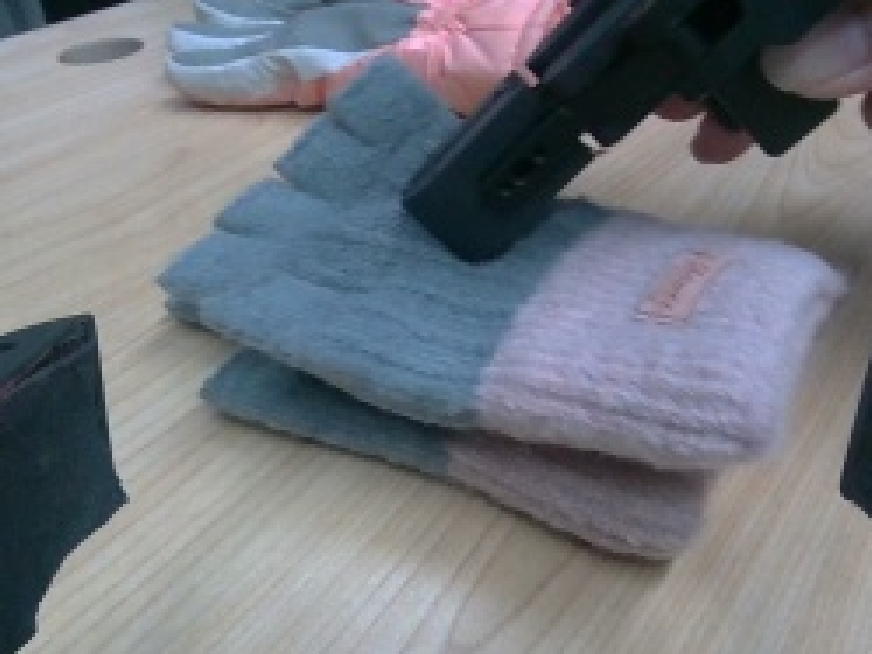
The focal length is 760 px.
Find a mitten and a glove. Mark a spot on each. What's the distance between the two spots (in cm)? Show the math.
Mitten: pixel (621, 505), depth ≈ 14.3 cm
Glove: pixel (450, 1), depth ≈ 32.8 cm
Gap across the image ≈ 17.5 cm
Depth gap = 32.8 - 14.3 = 18.5 cm
Straight-line distance = sqrt(gap across the image^2 + depth gap^2) = sqrt(17.5^2 + 18.5^2) = 25.5 cm
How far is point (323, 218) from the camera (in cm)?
19.4
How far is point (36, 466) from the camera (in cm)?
7.5
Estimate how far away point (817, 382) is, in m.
0.185
